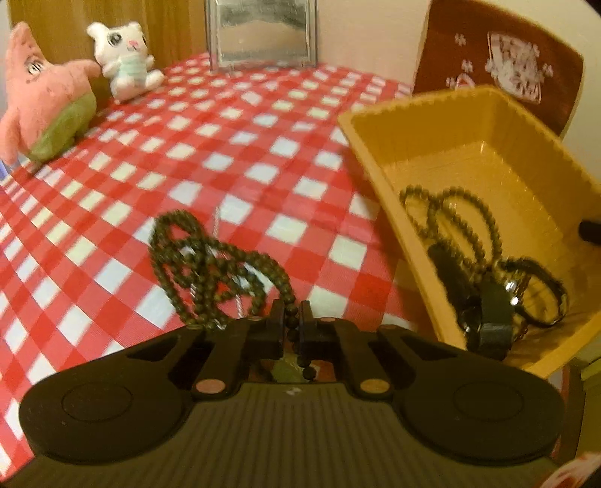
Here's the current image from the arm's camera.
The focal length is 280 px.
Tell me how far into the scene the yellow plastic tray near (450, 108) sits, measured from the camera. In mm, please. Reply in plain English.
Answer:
Around 246 mm.
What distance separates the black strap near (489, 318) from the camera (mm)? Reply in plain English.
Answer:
Somewhere near 126 mm.
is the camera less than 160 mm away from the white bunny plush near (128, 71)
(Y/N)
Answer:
N
